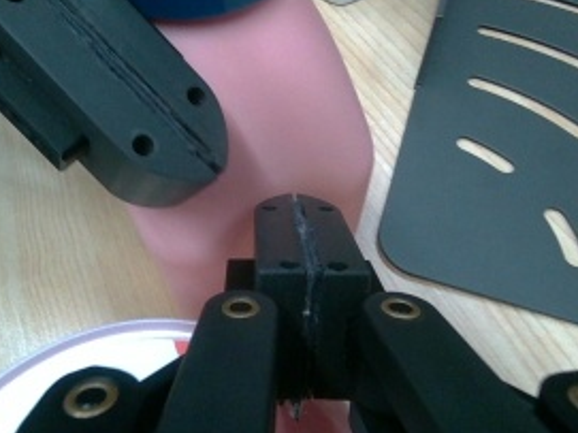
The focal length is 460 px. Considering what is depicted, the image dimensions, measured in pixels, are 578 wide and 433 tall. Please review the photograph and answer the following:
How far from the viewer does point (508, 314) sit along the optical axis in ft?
0.553

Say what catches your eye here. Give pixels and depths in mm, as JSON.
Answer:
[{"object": "pink bottle", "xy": [265, 120], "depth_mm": 126}]

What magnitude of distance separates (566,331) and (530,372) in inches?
0.82

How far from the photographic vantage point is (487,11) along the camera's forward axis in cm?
25.9

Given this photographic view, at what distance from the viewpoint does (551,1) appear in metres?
0.264

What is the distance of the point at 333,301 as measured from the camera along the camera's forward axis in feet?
0.260

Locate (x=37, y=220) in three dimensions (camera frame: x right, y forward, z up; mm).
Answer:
(-107, 187, -2)

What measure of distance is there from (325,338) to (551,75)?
212 mm

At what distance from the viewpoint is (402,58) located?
0.242 m

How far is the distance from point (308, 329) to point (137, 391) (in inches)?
1.28

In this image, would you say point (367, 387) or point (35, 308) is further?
point (35, 308)

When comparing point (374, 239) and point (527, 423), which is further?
point (374, 239)

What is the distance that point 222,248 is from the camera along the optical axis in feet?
0.395

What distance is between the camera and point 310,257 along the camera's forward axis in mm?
84

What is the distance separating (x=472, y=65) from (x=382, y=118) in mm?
58

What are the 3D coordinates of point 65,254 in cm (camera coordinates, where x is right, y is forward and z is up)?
(-9.0, 17.9, -1.5)

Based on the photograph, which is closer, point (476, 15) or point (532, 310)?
point (532, 310)

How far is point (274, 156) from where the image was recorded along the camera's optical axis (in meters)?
0.127
